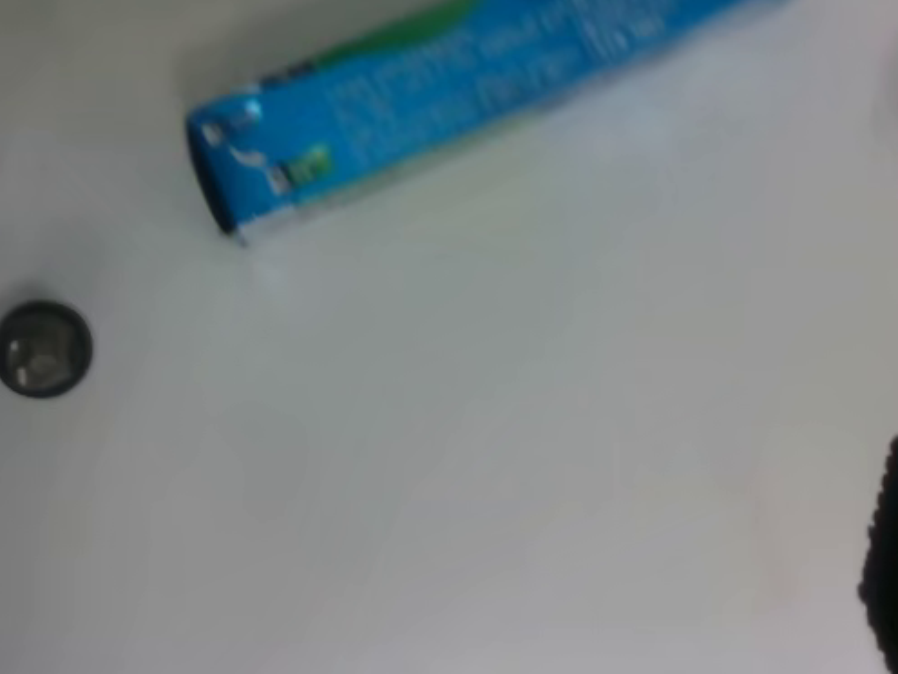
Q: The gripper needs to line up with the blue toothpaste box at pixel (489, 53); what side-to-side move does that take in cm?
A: 3.3 right
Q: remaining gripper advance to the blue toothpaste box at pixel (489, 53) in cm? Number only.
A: 26.2
